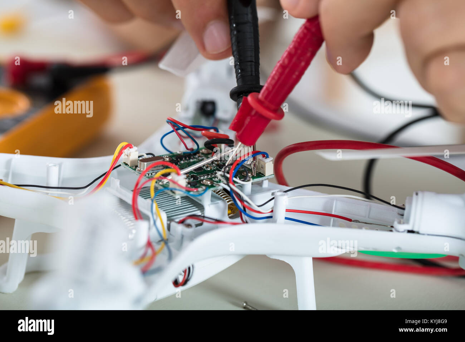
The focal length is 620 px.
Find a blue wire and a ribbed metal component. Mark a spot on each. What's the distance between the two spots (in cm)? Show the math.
Blue wire: pixel (248, 214), depth ≈ 31.7 cm
Ribbed metal component: pixel (175, 204), depth ≈ 31.6 cm
Offset in the image plane ≈ 3.8 cm
Depth offset = 31.7 - 31.6 = 0.1 cm
Straight-line distance = sqrt(offset in the image plane^2 + depth offset^2) = sqrt(3.8^2 + 0.1^2) = 3.8 cm
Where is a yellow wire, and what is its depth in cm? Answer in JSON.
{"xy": [158, 214], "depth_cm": 29.0}
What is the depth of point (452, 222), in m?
0.297
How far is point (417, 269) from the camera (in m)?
0.371
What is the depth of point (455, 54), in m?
0.242
